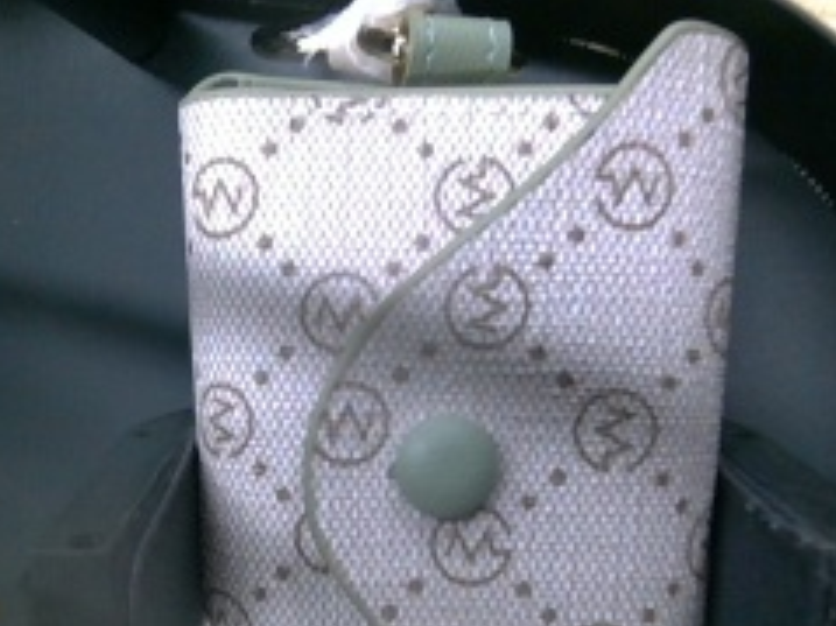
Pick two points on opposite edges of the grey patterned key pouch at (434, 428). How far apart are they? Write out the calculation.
Physical size ≈ 5.3 cm
Edges: (197, 428), (715, 428)
Apparent size = 715 - 197 = 518 px
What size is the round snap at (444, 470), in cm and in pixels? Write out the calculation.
Physical size ≈ 1.0 cm
Edges: (424, 511), (469, 421)
Apparent size = √((469 - 424)² + (511 - 421)²) = 101 px
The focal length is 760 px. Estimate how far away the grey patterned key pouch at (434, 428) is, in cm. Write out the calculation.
Depth = focal length × physical size / apparent size = 760 × 5.3 / 518 = 7.8 cm
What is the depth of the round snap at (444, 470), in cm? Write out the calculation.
Depth = focal length × physical size / apparent size = 760 × 1.0 / 101 = 7.5 cm
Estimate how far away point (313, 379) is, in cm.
7.6
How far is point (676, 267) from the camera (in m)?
0.071
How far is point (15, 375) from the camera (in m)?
0.148
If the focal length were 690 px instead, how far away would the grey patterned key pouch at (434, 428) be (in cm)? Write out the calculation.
Depth = focal length × physical size / apparent size = 690 × 5.3 / 518 = 7.1 cm
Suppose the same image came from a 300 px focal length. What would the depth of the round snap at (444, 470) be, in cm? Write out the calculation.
Depth = focal length × physical size / apparent size = 300 × 1.0 / 101 = 3.0 cm
